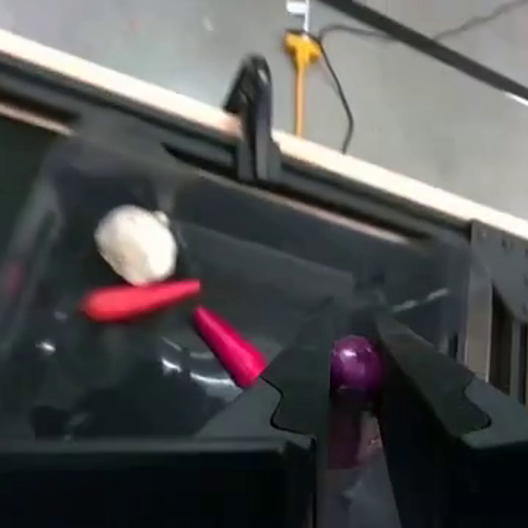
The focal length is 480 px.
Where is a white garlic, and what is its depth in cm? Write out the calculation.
Pixel: (135, 241)
Opposite edges: (121, 206), (150, 281)
Span in pixels = sqrt((150 - 121)^2 + (281 - 206)^2) = 80 px
True span: about 3.9 cm
Depth = focal length * true span / span in pixels = 480 * 3.9 / 80 = 23.4 cm
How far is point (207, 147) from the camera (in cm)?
27.0
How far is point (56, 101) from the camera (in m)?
0.245
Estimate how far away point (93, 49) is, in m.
1.169
